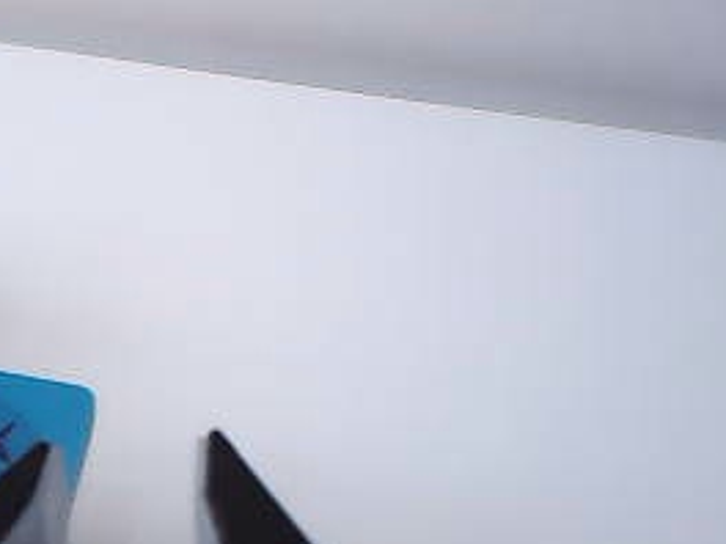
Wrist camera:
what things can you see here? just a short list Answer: blue object with dark markings, black gripper tips, white surface
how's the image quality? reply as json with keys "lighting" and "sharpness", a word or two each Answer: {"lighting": "bright", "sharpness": "a bit blurry"}
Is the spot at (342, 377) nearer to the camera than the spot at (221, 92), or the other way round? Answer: The spot at (342, 377).
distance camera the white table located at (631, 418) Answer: Approx. 40.8 centimeters.
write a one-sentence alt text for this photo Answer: two dark gripper tips point up over a mostly empty white surface, with a blue rounded-corner object partly in view at the lower left.
